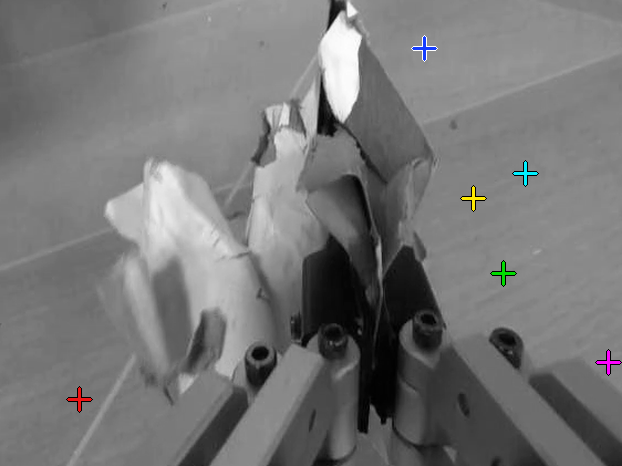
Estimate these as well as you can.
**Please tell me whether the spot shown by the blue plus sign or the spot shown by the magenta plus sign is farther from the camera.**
the spot shown by the blue plus sign

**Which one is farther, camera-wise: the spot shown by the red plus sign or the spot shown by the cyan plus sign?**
the spot shown by the cyan plus sign

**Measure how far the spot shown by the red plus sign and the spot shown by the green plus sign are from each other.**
about 0.194m

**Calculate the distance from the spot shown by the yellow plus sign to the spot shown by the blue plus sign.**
about 0.090m

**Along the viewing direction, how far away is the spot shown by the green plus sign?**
about 0.162m

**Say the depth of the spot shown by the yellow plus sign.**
about 0.179m

